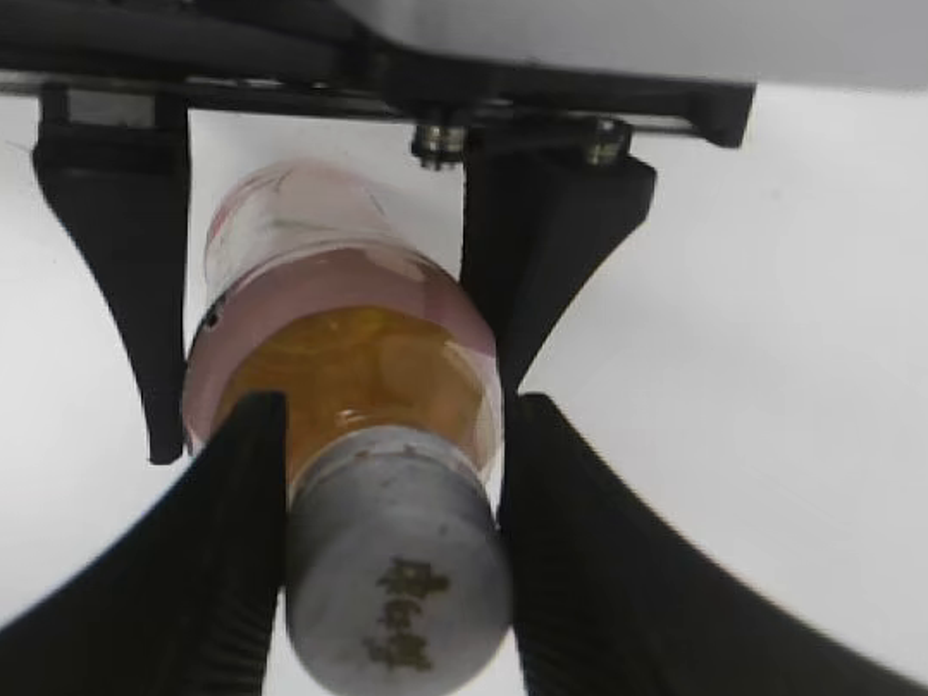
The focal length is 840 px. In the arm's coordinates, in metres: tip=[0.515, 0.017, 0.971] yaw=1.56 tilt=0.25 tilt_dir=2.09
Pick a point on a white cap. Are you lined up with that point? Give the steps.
White cap: at (400, 603)
Spot straight below the gripper: (398, 465)
Offset right in the picture ≈ -0.006 m
Offset up in the picture ≈ -0.003 m
Picture right, in the arm's axes = (cos(yaw), sin(yaw)) = (cos(1.56), sin(1.56)) = (0.011, 1.000)
Picture up, in the arm's axes = (-sin(yaw), cos(yaw)) = (-1.000, 0.011)
Move = offset right × picture right + offset up × picture up = -0.006 × (0.011, 1.000) + (-0.003) × (-1.000, 0.011) = (0.003, -0.006) m
Target = tip + move = (0.515, 0.017) + (0.003, -0.006) = (0.518, 0.011) m
Length of the move = √(0.003² + (-0.006)²) = 0.007 m
Lined up (within 0.02 m)? 0.007 < 0.02, so yes
